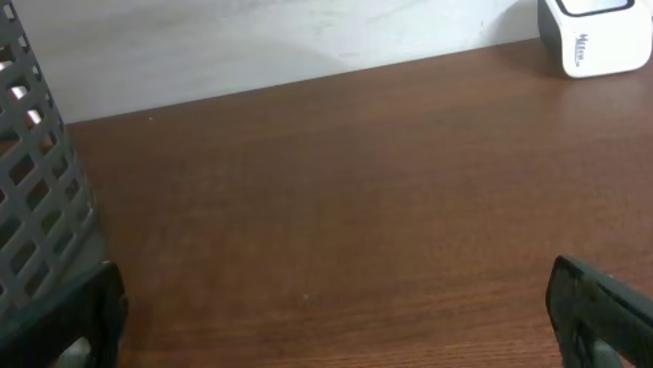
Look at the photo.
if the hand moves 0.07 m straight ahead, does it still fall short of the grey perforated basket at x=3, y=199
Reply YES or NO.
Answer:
YES.
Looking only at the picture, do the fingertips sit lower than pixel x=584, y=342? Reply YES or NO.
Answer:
NO.
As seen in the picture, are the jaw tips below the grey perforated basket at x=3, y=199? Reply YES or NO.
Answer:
YES.
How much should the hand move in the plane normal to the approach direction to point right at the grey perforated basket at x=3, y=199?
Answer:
225 mm to the left, then 95 mm down.
